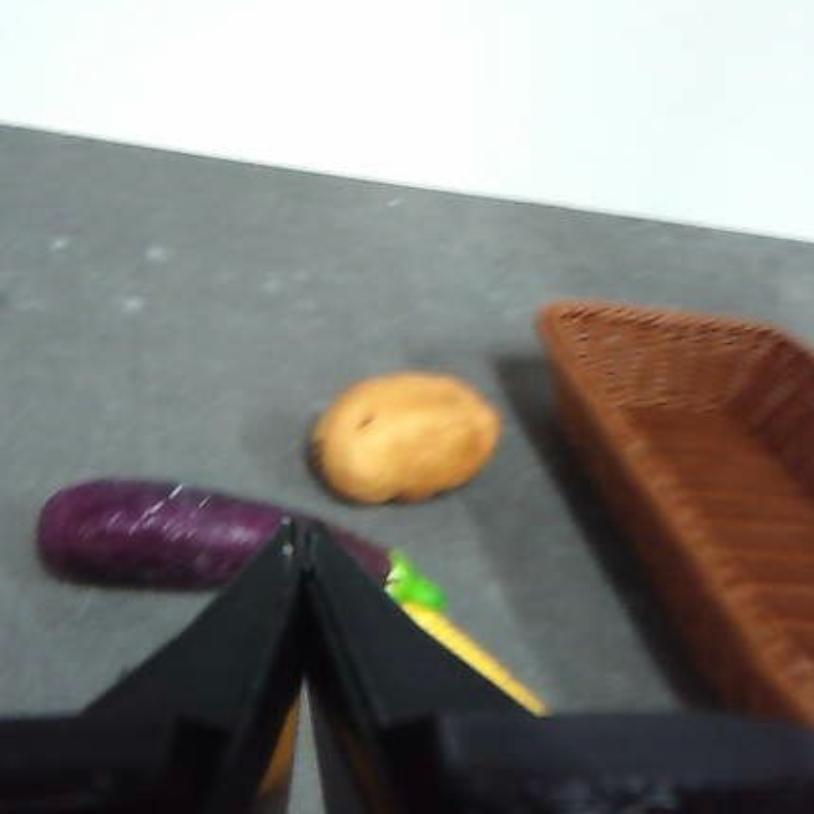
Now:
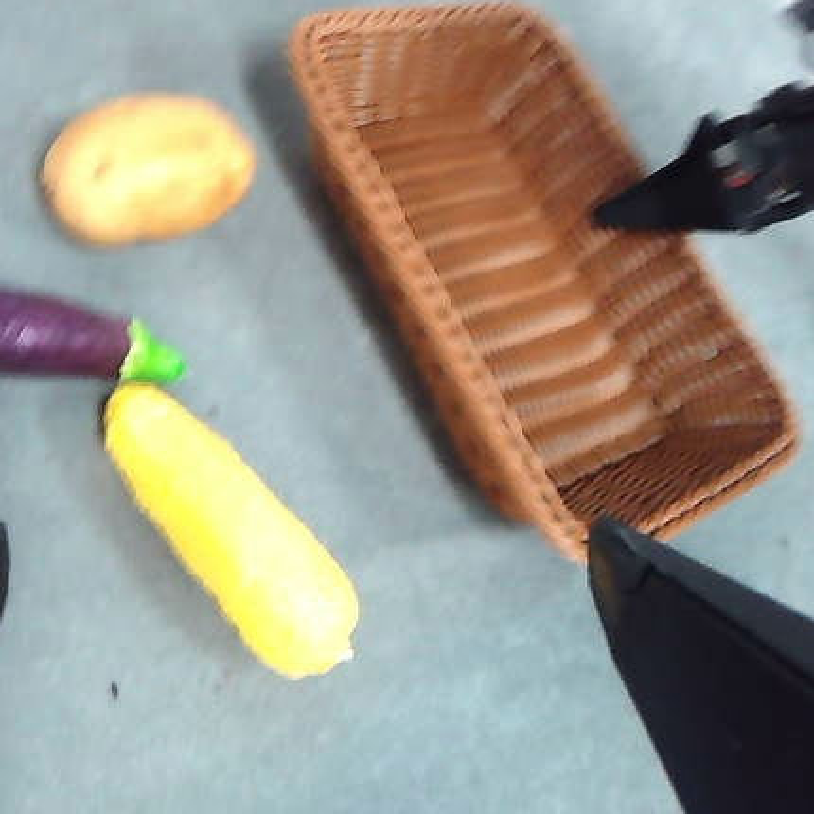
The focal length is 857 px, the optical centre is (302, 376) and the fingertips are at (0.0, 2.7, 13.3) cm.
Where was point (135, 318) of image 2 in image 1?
[396, 548]
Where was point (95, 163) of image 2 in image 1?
[360, 417]
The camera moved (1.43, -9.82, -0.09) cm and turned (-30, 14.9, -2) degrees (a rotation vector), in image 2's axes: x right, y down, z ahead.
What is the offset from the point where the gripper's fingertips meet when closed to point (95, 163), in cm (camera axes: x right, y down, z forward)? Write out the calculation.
Same point in image 1: (360, 417)
Lens distortion: small
With the camera's turn undone = (360, 417) rotated by (30, -14.9, 2) degrees = (130, -74)
Parallax in y = -74 - 163 = -237 px
Pixels from centre = -74 - 376 = -450 px
Depth = (focal length × move down - pixels from centre × move ahead) / parallax = (857 × (-9.82) - (-450) × (-0.09)) / (-237) = (-8415.74 - 40.5) / (-237) = -8456.24 / (-237) = 35.7 cm
Right of the camera = (x - centre x) × depth / focal length = (95 - 302) × 35.7 / 857 = -8.6 cm
Down from the camera = (y - centre y) × depth / focal length = (163 - 376) × 35.7 / 857 = -8.9 cm
From the fingertips = (right, down, depth) - fingertips = (-8.6, -8.9, 35.7) - (0.0, 2.7, 13.3) = (-8.6, -11.6, 22.4) cm
Is that point where the fingertips would close? no
